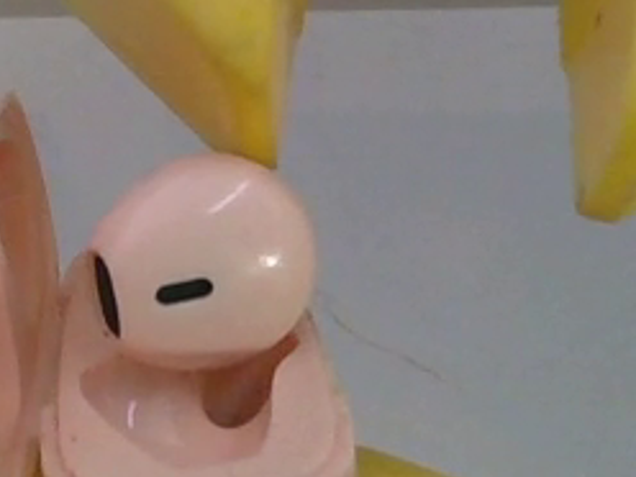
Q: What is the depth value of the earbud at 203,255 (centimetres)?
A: 6.6
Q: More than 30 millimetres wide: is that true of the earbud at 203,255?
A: Nope.
